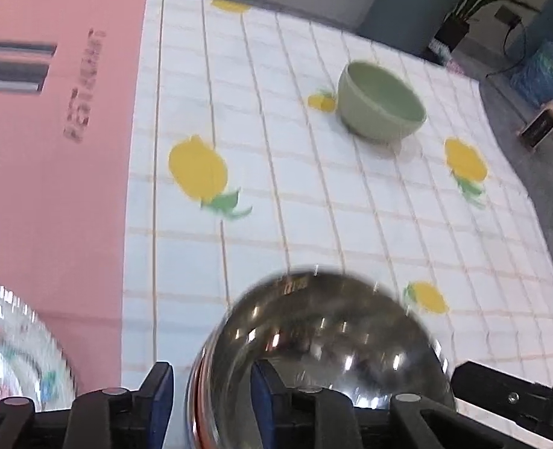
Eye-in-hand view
- the steel bowl seen at (326, 339) ↔ point (508, 343) distance: 29.3 cm
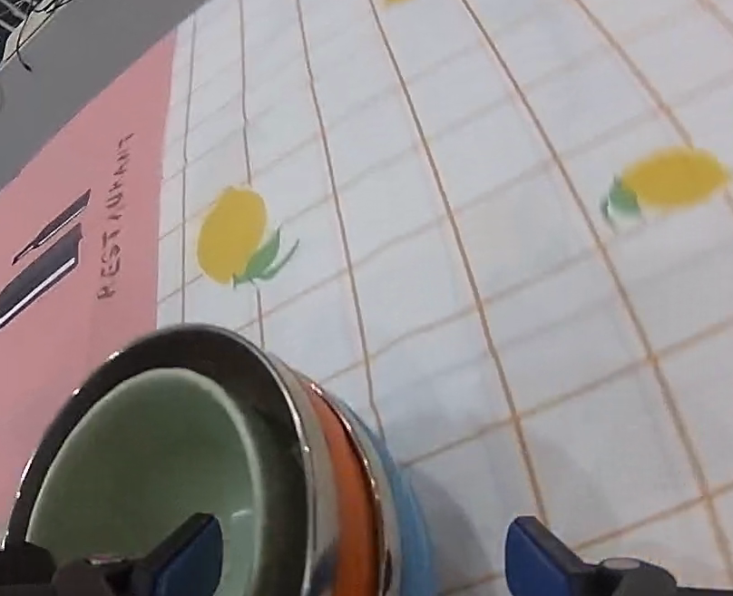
- point (286, 357) ↔ the white lemon-print tablecloth seen at (695, 301) distance: 17.5 cm
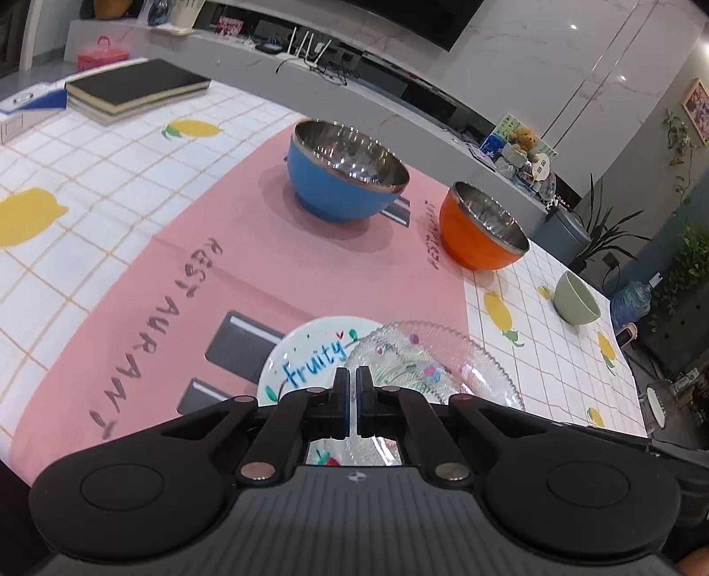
- the pink mat seen at (222, 266) ↔ point (205, 64) distance: 166.0 cm
